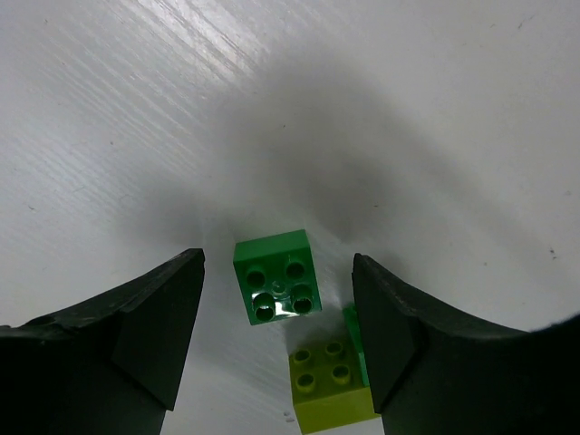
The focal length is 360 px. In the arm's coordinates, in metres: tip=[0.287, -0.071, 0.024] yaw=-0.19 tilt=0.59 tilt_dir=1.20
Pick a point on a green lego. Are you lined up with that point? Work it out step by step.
Green lego: pixel (275, 265)
Where the gripper would land: (275, 260)
Error right in the picture: about -0.001 m
Error up in the picture: about 0.001 m
Picture right, in the arm's axes = (cos(yaw), sin(yaw)) = (cos(-0.19), sin(-0.19)) = (0.982, -0.189)
Picture up, in the arm's axes = (-sin(yaw), cos(yaw)) = (0.189, 0.982)
Move = error right * picture right + error up * picture up = -0.001 * (0.982, -0.189) + 0.001 * (0.189, 0.982) = (-0.001, 0.001) m
New position = tip + move = (0.287, -0.071) + (-0.001, 0.001) = (0.286, -0.070) m
Length of the move = sqrt((-0.001)^2 + 0.001^2) = 0.001 m
Lined up (within 0.02 m)? 0.001 < 0.02, so yes
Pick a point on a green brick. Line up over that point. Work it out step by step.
Green brick: pixel (331, 398)
Where the gripper would land: (275, 260)
Error right in the picture: about 0.022 m
Error up in the picture: about -0.057 m
Picture right, in the arm's axes = (cos(yaw), sin(yaw)) = (cos(-0.19), sin(-0.19)) = (0.982, -0.189)
Picture up, in the arm's axes = (-sin(yaw), cos(yaw)) = (0.189, 0.982)
Move = error right * picture right + error up * picture up = 0.022 * (0.982, -0.189) + (-0.057) * (0.189, 0.982) = (0.011, -0.060) m
New position = tip + move = (0.287, -0.071) + (0.011, -0.060) = (0.298, -0.131) m
Length of the move = sqrt(0.011^2 + (-0.060)^2) = 0.061 m
Lined up before moving (within 0.02 m)? 0.061 >= 0.02, so no
